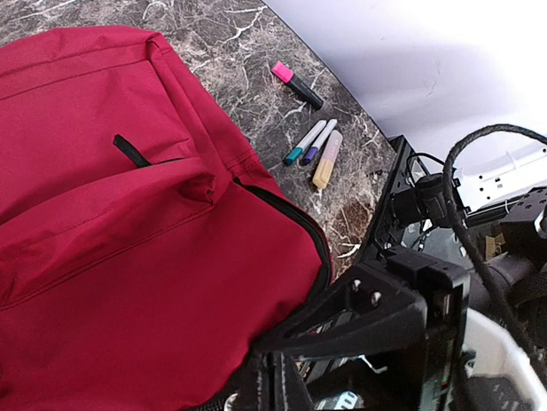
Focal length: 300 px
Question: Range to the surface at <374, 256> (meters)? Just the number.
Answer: 0.478

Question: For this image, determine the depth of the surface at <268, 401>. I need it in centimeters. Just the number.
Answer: 6.7

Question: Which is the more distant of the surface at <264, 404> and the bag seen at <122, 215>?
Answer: bag seen at <122, 215>

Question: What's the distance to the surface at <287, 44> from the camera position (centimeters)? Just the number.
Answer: 51.2

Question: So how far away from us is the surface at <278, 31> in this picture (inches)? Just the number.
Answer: 20.1

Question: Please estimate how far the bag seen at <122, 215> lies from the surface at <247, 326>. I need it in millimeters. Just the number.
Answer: 130

